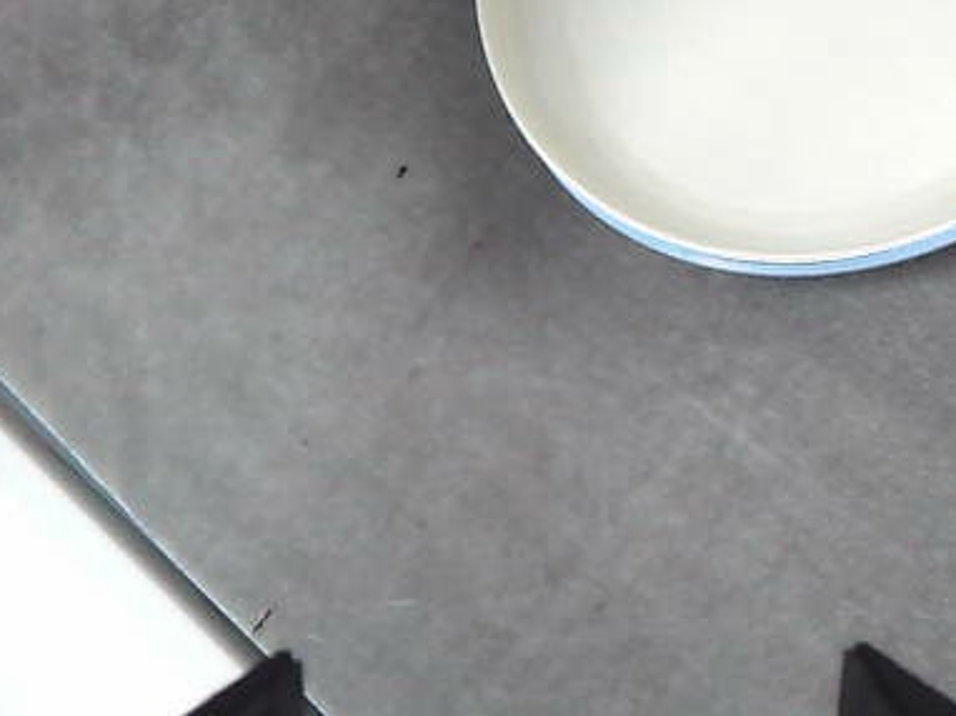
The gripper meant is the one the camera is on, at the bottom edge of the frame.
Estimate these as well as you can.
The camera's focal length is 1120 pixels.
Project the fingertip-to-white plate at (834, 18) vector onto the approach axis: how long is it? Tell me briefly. 25.6 cm in the pointing direction.
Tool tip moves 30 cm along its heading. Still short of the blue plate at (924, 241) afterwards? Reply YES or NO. NO.
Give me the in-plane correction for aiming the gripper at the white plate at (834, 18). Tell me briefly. Slide 8.0 cm right and 6.0 cm up.
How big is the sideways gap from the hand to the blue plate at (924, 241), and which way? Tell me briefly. Approximately 9.6 cm right.
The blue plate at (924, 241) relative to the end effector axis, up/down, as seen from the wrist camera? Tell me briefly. Target offset 0.5 cm up.
